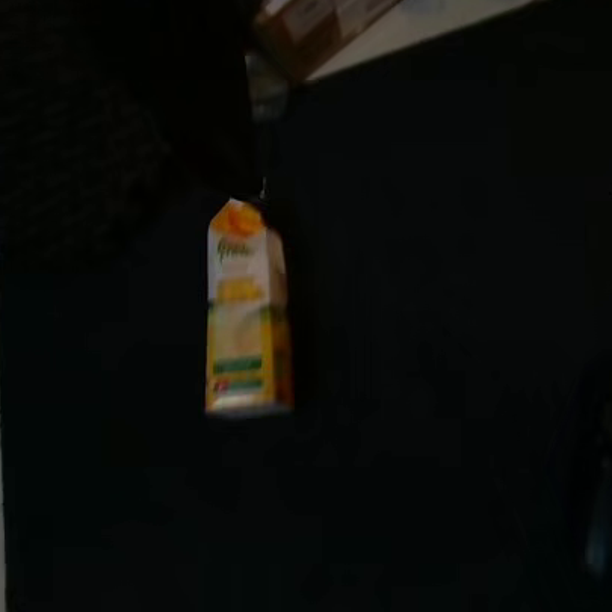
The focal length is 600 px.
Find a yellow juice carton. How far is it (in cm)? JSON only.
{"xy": [248, 336], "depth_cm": 55.5}
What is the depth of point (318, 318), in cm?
63.5
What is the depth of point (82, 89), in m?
0.605
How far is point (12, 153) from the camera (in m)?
0.592
